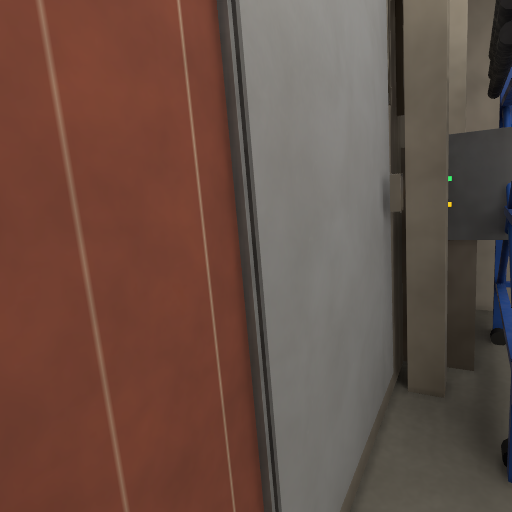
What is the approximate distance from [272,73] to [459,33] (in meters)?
2.450

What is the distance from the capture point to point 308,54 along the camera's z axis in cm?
100.8

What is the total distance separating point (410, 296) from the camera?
95.33 inches

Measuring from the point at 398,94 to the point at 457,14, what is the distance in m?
0.708

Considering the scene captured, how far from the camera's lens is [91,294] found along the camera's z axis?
0.471 m

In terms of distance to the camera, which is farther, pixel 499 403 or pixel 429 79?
pixel 499 403

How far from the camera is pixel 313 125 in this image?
1048mm

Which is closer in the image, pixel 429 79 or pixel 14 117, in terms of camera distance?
pixel 14 117

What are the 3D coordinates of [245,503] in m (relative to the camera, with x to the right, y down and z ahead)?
(-0.022, 0.521, 0.808)

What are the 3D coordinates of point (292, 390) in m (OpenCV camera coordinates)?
(0.091, 0.335, 0.956)

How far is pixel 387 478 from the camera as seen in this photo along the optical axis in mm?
1843

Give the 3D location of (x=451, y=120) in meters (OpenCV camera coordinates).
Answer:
(1.374, -0.952, 2.696)

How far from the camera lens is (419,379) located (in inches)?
98.43

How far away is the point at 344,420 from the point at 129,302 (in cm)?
110.0

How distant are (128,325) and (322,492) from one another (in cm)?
97.4

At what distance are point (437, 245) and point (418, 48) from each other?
43.89 inches

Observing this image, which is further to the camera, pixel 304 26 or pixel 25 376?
pixel 304 26

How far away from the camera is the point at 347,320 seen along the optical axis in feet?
4.502

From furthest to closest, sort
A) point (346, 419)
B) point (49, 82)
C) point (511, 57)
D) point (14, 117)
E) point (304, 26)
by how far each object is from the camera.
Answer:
point (511, 57)
point (346, 419)
point (304, 26)
point (49, 82)
point (14, 117)

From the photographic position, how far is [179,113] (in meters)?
0.605

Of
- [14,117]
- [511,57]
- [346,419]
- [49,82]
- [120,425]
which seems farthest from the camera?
[511,57]

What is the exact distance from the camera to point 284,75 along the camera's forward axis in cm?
88.4

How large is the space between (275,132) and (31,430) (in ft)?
2.283
